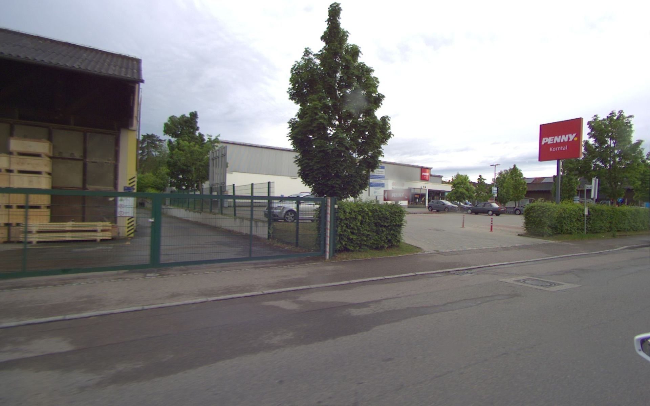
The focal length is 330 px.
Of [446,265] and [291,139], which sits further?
[291,139]

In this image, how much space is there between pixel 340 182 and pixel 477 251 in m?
5.43

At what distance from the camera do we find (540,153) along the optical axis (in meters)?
18.9

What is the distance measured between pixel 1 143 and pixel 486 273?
16.2 meters

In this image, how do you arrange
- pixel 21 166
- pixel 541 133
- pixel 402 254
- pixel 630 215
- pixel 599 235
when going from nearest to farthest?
pixel 402 254 < pixel 21 166 < pixel 599 235 < pixel 541 133 < pixel 630 215

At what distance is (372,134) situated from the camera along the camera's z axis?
12.3 m

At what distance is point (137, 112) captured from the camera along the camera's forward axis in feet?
50.2

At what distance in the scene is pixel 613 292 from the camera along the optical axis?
6.21 meters

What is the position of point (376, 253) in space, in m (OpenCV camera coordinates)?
(1.47, 1.41, 10.05)

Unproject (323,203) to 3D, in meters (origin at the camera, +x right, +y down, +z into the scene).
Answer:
(-0.11, -0.06, 10.29)

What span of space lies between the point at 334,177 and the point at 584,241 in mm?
11947

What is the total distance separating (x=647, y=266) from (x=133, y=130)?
18341mm

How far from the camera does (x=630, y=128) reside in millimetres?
22496

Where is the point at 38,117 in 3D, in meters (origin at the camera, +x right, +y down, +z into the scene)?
(-10.69, -3.13, 12.31)

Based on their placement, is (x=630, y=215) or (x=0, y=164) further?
(x=630, y=215)

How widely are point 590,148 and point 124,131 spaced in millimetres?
27153

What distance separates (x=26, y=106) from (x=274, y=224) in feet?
32.4

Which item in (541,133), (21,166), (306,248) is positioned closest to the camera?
(306,248)

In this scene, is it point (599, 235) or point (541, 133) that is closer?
point (599, 235)

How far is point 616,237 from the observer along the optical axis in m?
16.7

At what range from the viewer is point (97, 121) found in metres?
13.3

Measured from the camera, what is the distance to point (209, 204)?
912 inches

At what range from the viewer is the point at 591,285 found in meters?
6.70
